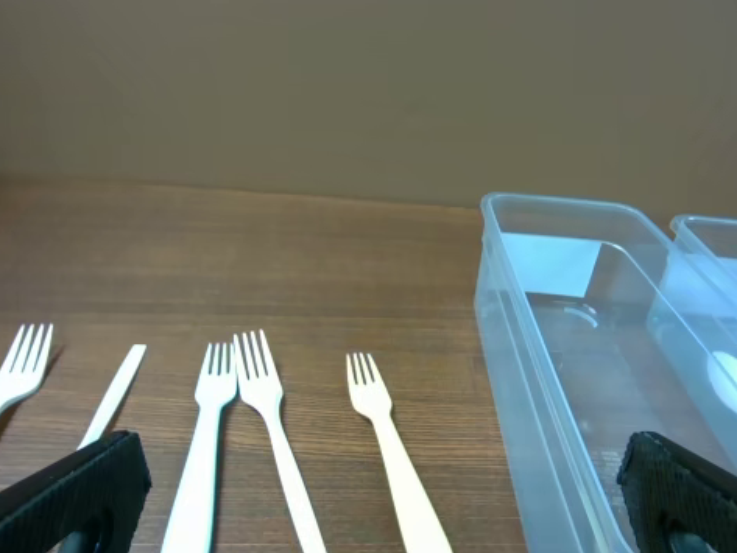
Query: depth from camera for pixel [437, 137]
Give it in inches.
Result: 22.9 in
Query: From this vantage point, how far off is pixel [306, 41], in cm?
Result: 53.1 cm
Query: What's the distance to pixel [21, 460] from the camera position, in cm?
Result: 28.7 cm
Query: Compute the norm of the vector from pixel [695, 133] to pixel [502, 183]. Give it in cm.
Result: 22.7 cm
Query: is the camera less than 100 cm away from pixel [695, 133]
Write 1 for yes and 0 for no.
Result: 1
